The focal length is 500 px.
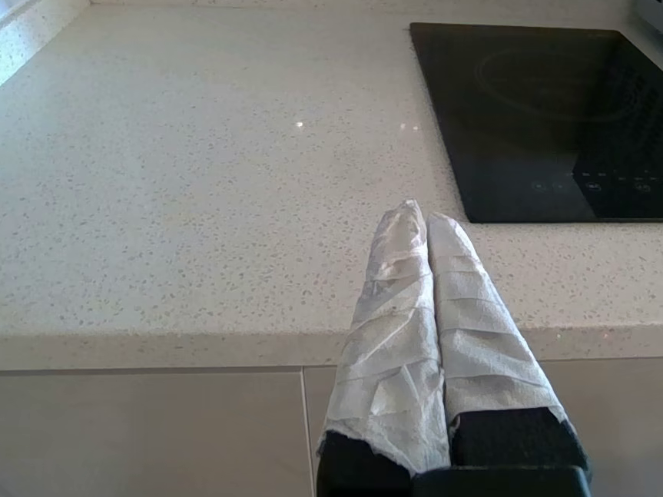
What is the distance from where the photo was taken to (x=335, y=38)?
654 millimetres

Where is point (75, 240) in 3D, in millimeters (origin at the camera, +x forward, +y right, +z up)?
(375, -184, 6)

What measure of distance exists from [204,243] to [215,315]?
6.8cm

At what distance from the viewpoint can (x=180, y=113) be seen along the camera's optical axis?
506 mm

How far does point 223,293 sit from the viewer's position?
0.336 metres

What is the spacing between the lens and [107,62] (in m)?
0.587

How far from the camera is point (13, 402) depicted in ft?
1.149

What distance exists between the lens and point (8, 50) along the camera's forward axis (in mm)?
561

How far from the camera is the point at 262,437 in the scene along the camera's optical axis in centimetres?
38.3

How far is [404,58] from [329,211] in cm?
31.1

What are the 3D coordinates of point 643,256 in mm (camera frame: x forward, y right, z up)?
(358, 237, -6)

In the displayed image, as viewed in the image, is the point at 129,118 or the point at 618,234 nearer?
the point at 618,234

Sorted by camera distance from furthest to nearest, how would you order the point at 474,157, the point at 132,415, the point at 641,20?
the point at 641,20, the point at 474,157, the point at 132,415

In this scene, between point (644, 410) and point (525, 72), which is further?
point (525, 72)

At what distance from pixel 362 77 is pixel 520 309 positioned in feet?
1.160

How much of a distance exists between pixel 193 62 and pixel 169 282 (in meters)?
0.347

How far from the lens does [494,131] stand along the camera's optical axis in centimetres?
47.8

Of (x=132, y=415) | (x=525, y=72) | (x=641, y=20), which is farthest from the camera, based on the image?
(x=641, y=20)

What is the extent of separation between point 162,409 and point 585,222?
0.351 metres

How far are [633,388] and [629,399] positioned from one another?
1.7 cm

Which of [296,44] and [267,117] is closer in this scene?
[267,117]

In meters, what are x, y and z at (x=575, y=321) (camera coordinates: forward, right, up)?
(0.316, 0.162, -0.048)

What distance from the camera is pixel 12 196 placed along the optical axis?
16.21 inches
